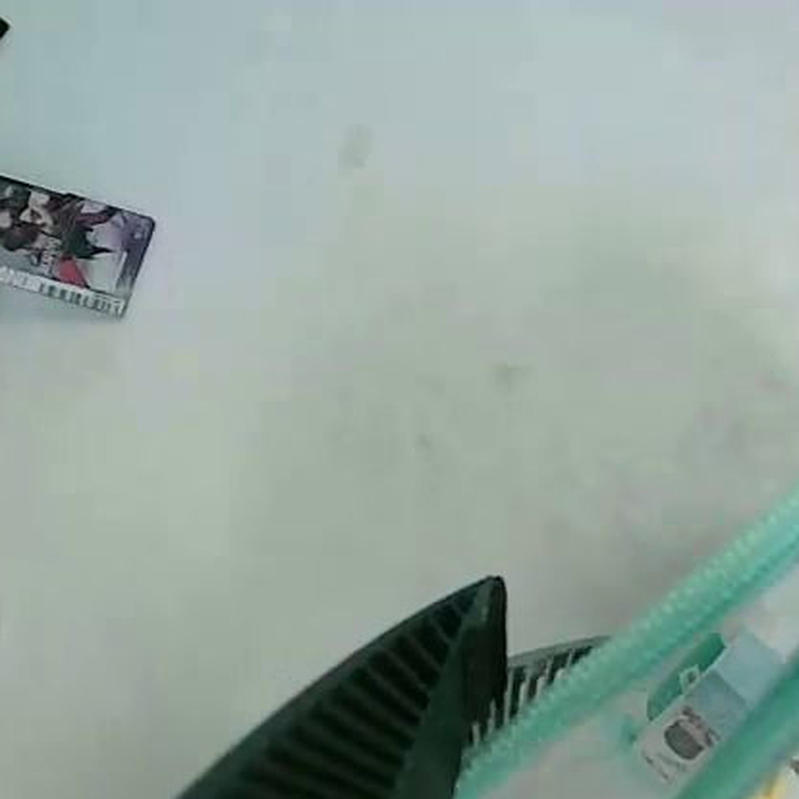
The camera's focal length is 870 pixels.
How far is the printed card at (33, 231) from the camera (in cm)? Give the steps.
True size ≈ 3.9 cm
Endpoints: (17, 287), (46, 190)
Size in pixels = √((46 - 17)² + (287 - 190)²) = 101 px
Distance = focal length · true size / size in pixels = 870 · 3.9 / 101 = 33.6 cm
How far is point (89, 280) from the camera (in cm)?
35.2
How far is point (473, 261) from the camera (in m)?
0.371
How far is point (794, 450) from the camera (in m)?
0.315
